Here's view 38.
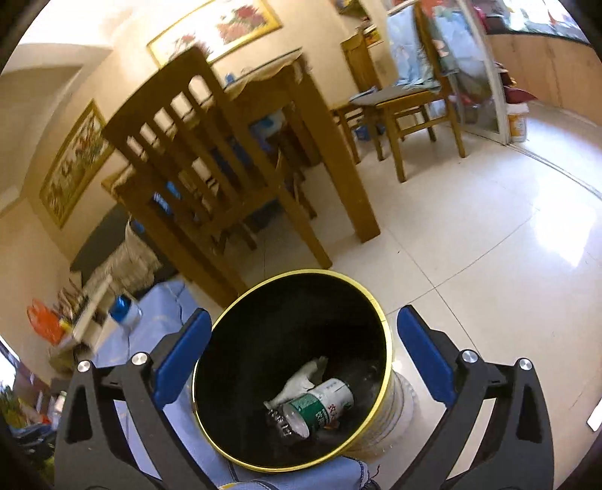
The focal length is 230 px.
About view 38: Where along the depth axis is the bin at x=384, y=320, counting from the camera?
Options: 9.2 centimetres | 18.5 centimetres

18.5 centimetres

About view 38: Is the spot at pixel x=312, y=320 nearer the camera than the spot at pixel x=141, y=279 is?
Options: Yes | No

Yes

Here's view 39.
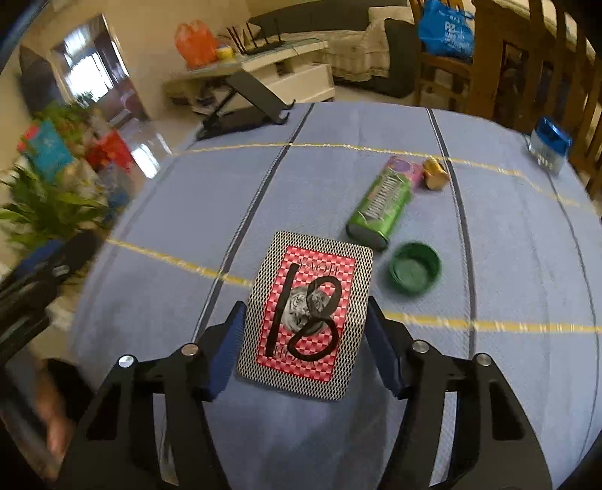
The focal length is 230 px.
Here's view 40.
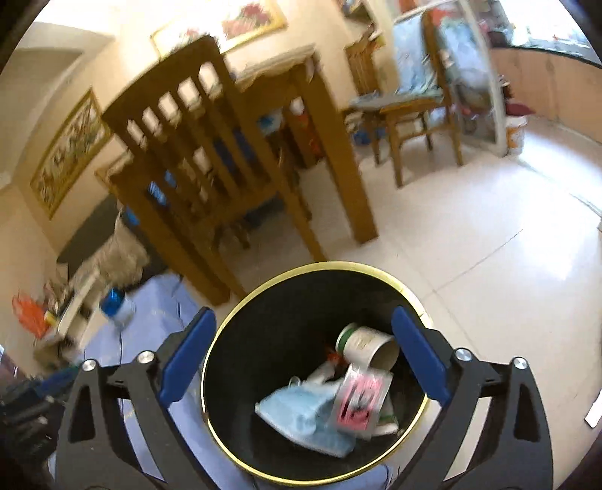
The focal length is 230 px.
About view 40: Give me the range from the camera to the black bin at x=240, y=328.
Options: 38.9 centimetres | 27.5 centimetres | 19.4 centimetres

27.5 centimetres

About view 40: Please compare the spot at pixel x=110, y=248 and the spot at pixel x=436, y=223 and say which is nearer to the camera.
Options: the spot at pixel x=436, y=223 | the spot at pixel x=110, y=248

the spot at pixel x=436, y=223

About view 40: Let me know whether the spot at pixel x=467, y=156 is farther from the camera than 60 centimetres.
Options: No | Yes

Yes

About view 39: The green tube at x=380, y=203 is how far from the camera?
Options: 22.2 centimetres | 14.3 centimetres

14.3 centimetres

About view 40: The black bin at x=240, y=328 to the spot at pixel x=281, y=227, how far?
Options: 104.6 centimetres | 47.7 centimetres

104.6 centimetres

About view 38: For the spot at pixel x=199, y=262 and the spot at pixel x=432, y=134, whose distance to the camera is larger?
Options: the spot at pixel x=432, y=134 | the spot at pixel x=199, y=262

the spot at pixel x=432, y=134

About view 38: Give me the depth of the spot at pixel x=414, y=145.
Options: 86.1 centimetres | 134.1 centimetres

134.1 centimetres

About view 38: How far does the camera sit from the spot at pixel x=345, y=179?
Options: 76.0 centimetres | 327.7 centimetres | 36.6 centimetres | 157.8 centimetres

76.0 centimetres

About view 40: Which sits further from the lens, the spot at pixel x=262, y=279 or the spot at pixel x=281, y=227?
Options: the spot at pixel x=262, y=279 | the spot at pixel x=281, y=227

the spot at pixel x=281, y=227

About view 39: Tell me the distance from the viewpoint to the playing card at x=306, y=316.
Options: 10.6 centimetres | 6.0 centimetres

10.6 centimetres

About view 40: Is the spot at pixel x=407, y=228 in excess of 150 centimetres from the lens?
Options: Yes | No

No

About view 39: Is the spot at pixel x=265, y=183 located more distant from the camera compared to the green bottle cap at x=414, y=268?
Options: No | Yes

Yes

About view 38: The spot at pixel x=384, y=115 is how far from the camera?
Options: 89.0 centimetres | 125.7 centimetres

89.0 centimetres

